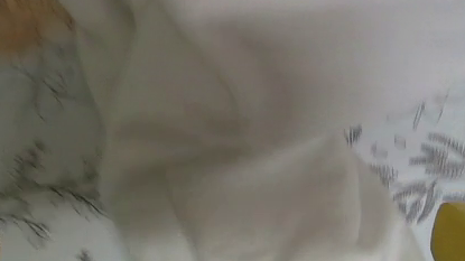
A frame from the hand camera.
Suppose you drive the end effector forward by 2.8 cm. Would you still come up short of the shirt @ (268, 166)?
Yes
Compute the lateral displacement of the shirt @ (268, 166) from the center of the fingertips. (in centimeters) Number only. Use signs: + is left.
-2.0
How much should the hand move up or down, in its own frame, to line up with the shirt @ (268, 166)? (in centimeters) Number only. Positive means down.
2.8
